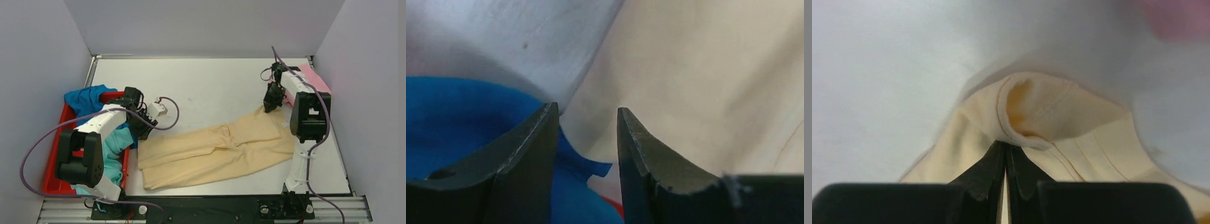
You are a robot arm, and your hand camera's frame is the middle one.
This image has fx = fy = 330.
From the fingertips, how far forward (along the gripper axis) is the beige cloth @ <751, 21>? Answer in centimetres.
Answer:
4.2 centimetres
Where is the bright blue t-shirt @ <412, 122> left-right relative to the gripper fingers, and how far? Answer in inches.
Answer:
2.8 inches left
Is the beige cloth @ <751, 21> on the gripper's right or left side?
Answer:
right
